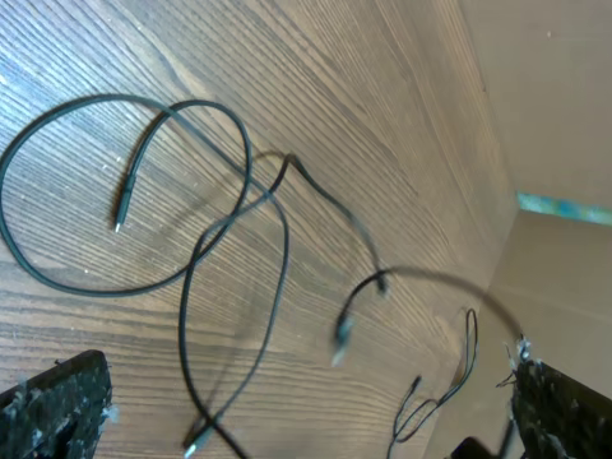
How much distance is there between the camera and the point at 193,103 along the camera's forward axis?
0.317 metres

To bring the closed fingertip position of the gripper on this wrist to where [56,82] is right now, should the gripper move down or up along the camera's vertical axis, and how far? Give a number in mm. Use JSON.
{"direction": "up", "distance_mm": 122}

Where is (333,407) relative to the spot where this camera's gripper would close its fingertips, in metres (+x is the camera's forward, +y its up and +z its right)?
(0.477, -0.213, 0.037)

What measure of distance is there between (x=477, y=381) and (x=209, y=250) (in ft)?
2.624

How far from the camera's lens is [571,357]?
33.12 inches

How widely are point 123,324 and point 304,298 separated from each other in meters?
0.207

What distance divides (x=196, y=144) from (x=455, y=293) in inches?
25.97

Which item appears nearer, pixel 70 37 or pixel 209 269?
pixel 70 37

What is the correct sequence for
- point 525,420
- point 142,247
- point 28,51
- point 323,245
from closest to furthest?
point 525,420, point 28,51, point 142,247, point 323,245

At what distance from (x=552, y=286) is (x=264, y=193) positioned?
0.809 meters

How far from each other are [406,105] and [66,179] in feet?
1.355

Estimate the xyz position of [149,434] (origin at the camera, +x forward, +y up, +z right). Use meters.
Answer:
(0.356, -0.176, -0.134)

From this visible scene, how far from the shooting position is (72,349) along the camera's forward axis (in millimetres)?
292

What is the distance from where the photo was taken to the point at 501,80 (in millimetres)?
683

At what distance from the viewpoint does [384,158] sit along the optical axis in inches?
20.77

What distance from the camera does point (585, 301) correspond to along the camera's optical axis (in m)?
0.867

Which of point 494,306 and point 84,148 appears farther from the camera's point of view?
point 494,306

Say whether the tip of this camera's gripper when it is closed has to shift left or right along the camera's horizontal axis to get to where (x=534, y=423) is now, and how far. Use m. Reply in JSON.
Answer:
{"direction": "right", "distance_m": 0.047}

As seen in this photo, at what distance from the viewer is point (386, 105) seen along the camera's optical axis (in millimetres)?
506

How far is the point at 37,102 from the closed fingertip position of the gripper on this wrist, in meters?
0.244

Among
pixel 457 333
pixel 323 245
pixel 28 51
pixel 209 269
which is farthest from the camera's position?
pixel 457 333

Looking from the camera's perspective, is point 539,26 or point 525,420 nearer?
point 525,420

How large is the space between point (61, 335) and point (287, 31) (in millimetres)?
302

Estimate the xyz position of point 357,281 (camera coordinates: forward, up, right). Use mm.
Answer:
(547, -68, 68)

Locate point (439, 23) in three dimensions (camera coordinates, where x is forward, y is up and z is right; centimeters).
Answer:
(55.3, 27.9, 18.0)

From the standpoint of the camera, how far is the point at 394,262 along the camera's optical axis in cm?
61.0

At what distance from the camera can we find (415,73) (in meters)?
0.536
